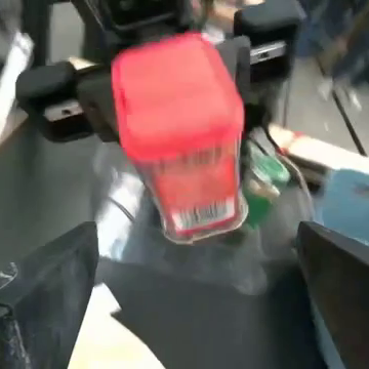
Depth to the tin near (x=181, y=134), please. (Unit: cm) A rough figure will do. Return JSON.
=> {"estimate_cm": 12}
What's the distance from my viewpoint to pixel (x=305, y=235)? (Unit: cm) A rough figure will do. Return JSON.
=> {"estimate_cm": 10}
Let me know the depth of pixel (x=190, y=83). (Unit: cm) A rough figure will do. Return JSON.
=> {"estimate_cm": 13}
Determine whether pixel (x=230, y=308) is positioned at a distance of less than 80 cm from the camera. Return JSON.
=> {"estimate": true}
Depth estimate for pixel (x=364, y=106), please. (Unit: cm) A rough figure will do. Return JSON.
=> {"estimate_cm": 353}
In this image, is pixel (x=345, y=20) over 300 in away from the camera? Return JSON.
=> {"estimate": false}
